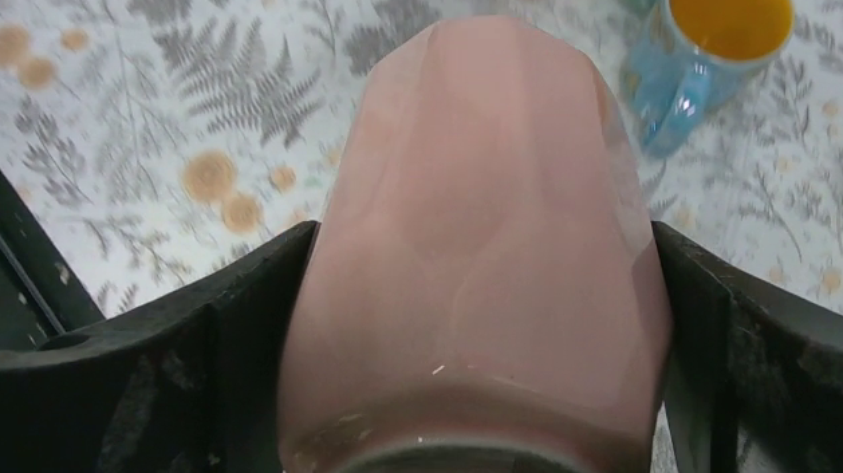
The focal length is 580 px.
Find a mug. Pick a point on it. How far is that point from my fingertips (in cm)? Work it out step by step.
Where the fingertips would meet: pixel (480, 234), depth ≈ 14.9 cm
Mug: pixel (717, 28), depth ≈ 42.4 cm
Forward = object depth − fingertip depth = 42.4 − 14.9 = 27.5 cm
Right of the fingertips ≈ 17.2 cm
Down from the fingertips ≈ -11.7 cm
Total distance = √(forward² + right² + down²) = √(27.5² + 17.2² + (-11.7)²) = 34.5 cm
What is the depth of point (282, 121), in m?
0.460
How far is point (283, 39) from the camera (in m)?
0.484
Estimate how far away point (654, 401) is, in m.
0.089
